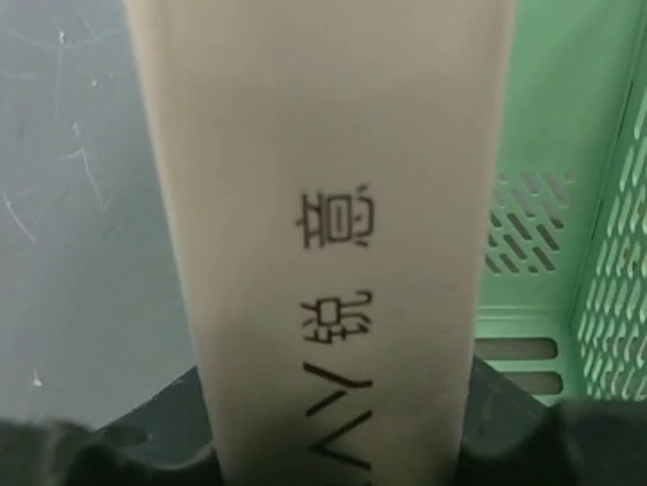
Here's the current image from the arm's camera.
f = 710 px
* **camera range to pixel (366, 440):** 6.8 cm
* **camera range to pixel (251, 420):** 6.8 cm
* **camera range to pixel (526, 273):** 38.1 cm
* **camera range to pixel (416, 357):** 6.4 cm
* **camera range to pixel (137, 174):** 29.9 cm
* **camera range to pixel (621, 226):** 30.1 cm
